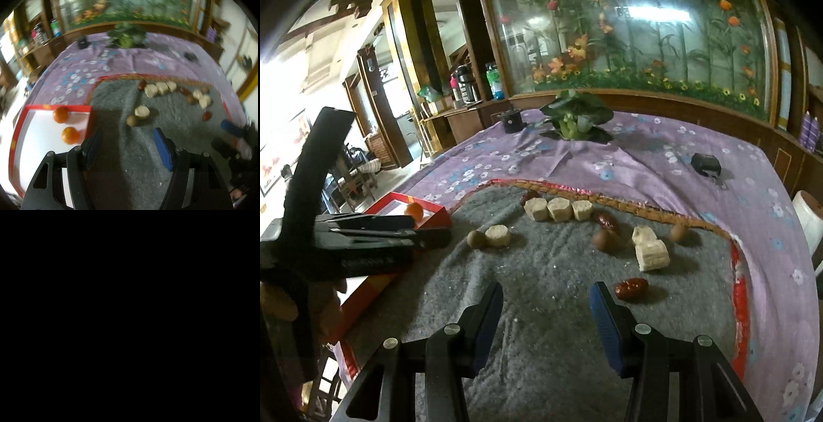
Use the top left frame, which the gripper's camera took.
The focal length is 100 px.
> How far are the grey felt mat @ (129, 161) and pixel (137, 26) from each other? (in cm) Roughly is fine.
Roughly 43 centimeters.
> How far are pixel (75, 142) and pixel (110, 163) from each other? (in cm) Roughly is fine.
Roughly 7 centimeters.
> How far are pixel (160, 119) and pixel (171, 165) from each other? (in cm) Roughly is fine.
Roughly 13 centimeters.
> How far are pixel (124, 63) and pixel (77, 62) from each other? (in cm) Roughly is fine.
Roughly 20 centimeters.
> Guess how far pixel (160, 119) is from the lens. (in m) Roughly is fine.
Pixel (160, 119) sits about 0.19 meters away.
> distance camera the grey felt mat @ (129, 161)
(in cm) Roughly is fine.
14 centimeters from the camera.
